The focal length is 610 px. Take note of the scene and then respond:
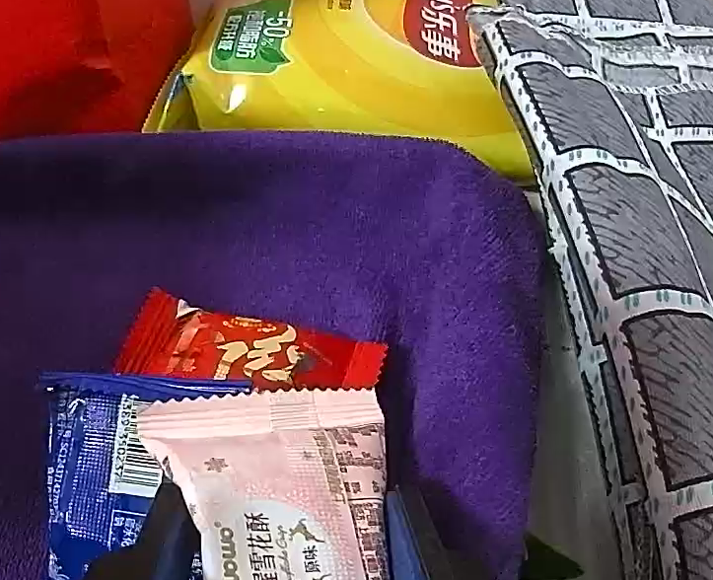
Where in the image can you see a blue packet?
(90, 475)

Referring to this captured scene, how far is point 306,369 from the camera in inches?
6.02

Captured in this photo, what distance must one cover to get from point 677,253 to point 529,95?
0.060 m

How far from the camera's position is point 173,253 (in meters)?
0.193

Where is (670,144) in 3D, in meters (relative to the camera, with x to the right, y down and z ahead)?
(0.114, -0.054, 0.195)

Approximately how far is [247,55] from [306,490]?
16.0 cm

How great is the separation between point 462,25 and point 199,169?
0.394 ft

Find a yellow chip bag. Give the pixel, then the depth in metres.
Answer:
(357, 61), 0.210 metres

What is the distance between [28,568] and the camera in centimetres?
12.9

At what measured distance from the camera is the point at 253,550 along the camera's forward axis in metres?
0.098

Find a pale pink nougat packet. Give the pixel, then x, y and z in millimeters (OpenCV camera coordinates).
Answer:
[298, 563], at (-9, 47, 98)

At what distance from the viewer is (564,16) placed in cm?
20.9

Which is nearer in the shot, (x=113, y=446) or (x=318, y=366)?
(x=113, y=446)

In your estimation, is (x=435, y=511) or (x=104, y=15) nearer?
(x=435, y=511)

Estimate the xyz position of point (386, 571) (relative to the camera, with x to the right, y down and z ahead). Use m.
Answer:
(0.006, 0.050, 0.101)

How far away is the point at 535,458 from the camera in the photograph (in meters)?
0.160

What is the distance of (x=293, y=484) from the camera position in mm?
107

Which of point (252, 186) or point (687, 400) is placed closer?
point (687, 400)

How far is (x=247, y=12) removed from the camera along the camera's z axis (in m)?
0.218

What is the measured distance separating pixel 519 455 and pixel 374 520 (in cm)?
3.7

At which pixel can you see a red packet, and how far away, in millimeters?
(248, 347), 152 millimeters
